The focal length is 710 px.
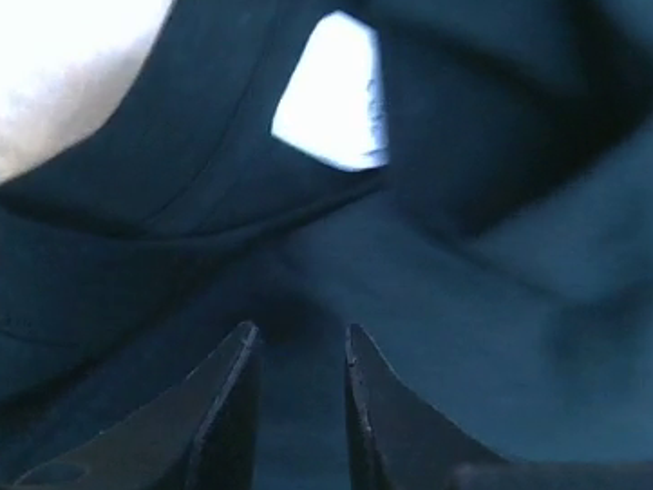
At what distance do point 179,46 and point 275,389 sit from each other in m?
0.085

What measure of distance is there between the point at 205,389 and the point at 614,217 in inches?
4.83

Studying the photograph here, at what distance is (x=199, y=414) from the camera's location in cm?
9.5

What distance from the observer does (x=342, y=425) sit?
0.183m

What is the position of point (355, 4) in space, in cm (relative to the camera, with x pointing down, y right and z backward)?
(-5.7, 0.7, -16.8)

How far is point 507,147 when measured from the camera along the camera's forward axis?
184 millimetres

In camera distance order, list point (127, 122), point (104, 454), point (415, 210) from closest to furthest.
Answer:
point (104, 454) → point (127, 122) → point (415, 210)

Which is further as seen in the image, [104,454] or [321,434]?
[321,434]

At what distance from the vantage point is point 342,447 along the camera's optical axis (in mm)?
185

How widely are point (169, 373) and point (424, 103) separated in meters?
0.091

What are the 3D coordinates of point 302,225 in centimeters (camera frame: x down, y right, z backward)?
(-0.5, -0.6, -17.2)

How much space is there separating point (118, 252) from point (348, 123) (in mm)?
62

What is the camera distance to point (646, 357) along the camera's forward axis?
195mm

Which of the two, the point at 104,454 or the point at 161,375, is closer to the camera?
the point at 104,454

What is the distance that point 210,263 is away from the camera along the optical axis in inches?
6.63

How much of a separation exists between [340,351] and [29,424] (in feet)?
0.245

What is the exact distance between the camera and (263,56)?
16.4 centimetres

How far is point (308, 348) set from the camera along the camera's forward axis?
0.579 ft

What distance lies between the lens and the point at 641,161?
0.180 meters

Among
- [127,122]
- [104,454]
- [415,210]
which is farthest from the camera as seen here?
[415,210]

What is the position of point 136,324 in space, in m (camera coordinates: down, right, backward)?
(0.019, -0.045, -0.166)

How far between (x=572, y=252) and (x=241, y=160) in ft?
0.289

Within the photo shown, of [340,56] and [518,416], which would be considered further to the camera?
[518,416]
